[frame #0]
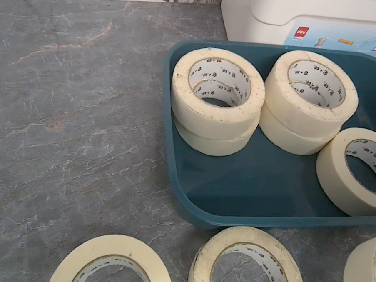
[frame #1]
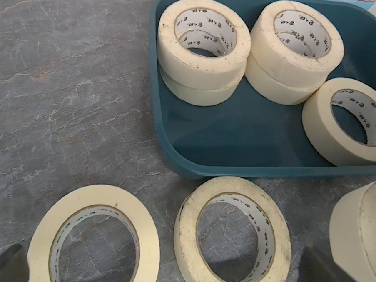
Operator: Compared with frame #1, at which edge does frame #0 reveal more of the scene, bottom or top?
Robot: Top.
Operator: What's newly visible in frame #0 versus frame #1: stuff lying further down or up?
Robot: Up.
